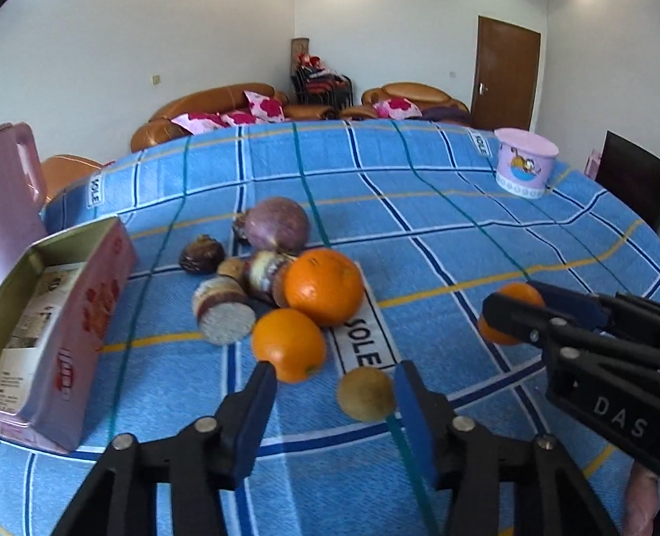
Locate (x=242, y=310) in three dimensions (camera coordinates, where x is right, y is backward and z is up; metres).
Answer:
(-0.049, -0.157, -0.023)

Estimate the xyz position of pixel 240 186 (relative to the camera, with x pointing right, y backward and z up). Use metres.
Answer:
(-0.111, -0.347, 0.103)

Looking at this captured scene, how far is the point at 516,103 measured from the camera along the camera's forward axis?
293.8 cm

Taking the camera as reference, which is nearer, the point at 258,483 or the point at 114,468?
the point at 114,468

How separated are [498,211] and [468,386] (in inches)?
9.75

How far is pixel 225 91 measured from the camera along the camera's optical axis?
2.41 m

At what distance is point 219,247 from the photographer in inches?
8.74

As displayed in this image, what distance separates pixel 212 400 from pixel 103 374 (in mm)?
86

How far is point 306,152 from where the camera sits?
0.38 metres

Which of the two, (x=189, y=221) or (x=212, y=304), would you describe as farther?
(x=189, y=221)

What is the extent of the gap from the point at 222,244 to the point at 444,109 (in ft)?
11.35

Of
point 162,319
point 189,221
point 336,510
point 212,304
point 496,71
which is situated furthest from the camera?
point 496,71

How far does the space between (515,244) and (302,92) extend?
12.928ft

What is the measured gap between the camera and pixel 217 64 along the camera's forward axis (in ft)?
7.84

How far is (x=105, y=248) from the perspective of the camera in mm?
181

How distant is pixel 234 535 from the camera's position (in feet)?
0.26

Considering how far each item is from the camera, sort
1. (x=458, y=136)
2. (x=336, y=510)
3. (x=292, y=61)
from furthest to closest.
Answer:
1. (x=292, y=61)
2. (x=458, y=136)
3. (x=336, y=510)

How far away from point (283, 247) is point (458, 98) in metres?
4.16

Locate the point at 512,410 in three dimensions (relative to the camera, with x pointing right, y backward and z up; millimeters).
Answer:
(98, -121, -75)

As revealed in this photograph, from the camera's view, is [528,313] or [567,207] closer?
[528,313]

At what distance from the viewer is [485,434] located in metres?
0.06

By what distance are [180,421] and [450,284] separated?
0.644 feet

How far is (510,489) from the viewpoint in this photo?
0.09m
